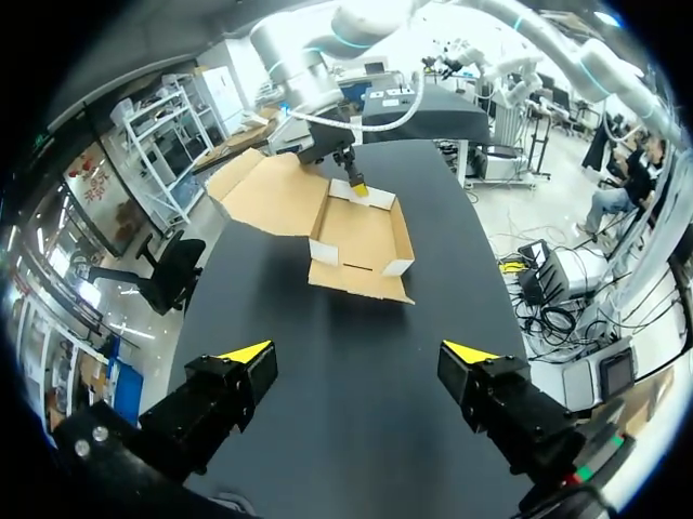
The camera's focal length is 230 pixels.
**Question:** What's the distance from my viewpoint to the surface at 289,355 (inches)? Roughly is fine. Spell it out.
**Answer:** fourteen inches

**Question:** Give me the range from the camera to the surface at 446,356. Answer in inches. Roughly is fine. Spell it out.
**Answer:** four inches

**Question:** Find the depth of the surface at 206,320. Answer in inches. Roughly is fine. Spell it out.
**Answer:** seventeen inches

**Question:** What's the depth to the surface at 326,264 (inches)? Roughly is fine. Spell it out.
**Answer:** thirteen inches

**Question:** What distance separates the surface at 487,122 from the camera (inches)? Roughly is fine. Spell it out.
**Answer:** thirty-seven inches

